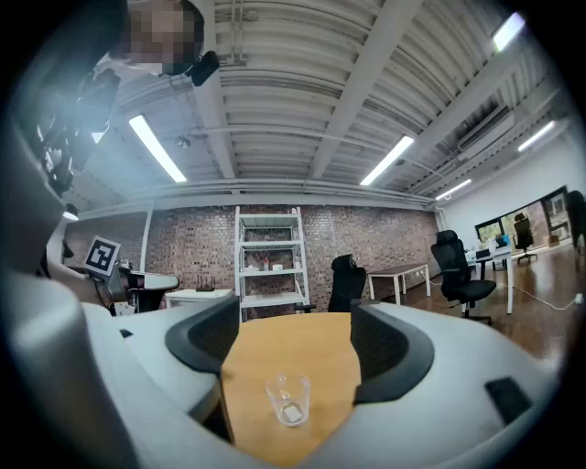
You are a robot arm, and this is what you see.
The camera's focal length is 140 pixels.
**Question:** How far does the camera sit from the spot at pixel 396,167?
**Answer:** The camera is 231.7 cm from the spot at pixel 396,167.

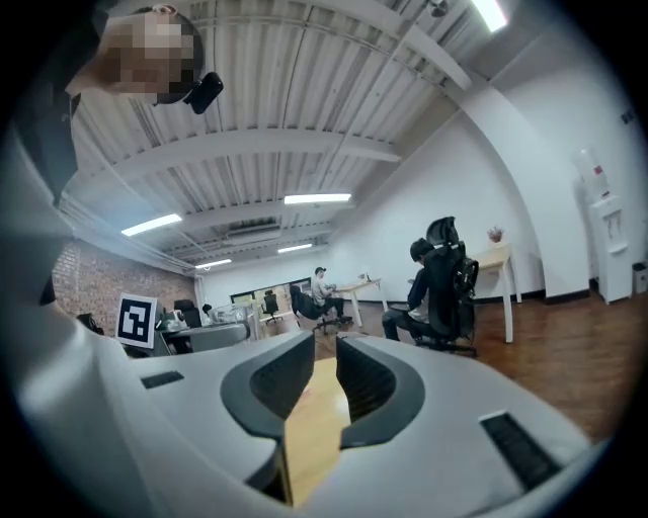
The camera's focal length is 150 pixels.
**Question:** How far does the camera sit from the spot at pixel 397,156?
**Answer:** The camera is 216.0 cm from the spot at pixel 397,156.

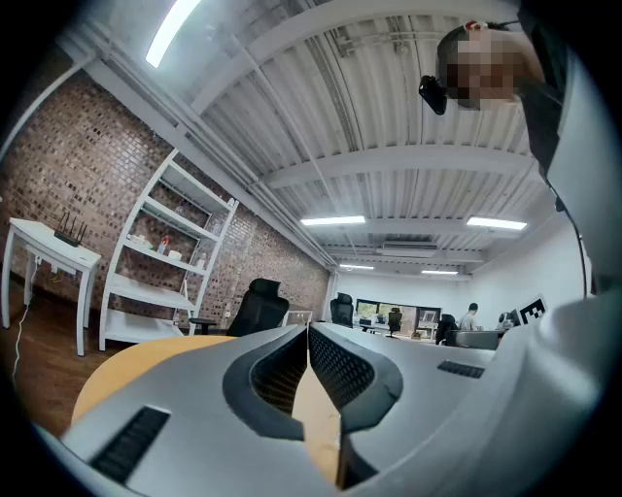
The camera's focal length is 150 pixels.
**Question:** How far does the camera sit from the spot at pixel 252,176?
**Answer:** The camera is 201.8 cm from the spot at pixel 252,176.

